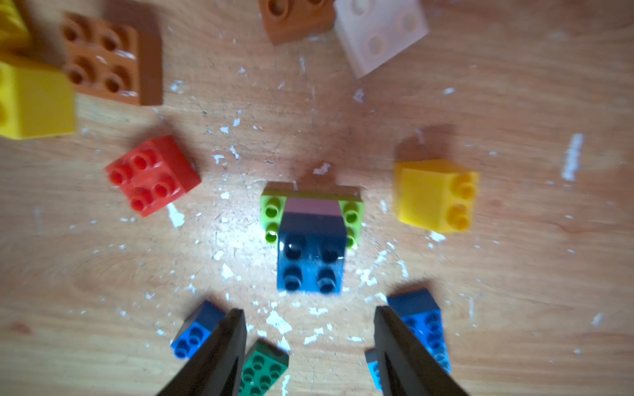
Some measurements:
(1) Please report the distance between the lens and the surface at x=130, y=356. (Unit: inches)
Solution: The depth is 7.6 inches.
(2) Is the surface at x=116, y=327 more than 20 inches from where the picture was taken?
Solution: No.
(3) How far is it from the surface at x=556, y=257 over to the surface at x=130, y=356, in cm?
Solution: My estimate is 34.7 centimetres.
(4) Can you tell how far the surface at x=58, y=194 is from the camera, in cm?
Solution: 14.5 centimetres from the camera.
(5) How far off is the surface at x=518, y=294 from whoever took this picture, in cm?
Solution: That's 17.1 centimetres.
